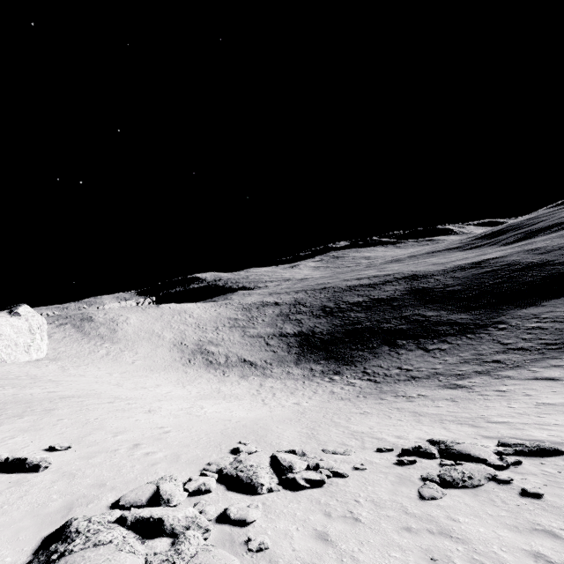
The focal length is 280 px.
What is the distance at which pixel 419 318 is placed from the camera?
50750 mm

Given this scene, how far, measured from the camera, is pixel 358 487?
8.77 m

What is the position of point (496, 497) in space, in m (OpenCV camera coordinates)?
(5.90, 5.92, 7.75)

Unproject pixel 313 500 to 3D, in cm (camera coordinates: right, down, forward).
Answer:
(88, 611, 791)

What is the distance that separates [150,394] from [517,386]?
96.5 feet

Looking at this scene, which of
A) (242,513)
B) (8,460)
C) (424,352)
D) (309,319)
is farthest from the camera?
(309,319)

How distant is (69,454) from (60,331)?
181 ft

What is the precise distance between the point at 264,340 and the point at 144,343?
2347 cm

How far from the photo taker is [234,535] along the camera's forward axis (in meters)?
6.21

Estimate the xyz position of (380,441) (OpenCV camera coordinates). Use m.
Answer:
(4.93, 7.98, 14.15)

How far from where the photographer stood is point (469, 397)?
2136 cm

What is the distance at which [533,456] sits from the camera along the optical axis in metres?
10.3

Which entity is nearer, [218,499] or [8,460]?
[218,499]

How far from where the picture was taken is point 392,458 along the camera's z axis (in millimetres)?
11367

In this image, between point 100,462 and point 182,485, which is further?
point 100,462

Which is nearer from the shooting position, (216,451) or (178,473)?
(178,473)

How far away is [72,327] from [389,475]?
6510 cm

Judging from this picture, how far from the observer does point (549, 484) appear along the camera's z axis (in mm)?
8242

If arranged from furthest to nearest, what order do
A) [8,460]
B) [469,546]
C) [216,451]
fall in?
[216,451], [8,460], [469,546]

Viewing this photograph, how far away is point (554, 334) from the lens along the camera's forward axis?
1163 inches

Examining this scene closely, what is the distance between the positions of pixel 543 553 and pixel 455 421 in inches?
491

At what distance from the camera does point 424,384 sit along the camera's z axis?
2764cm

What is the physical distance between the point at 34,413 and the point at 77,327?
5144 cm
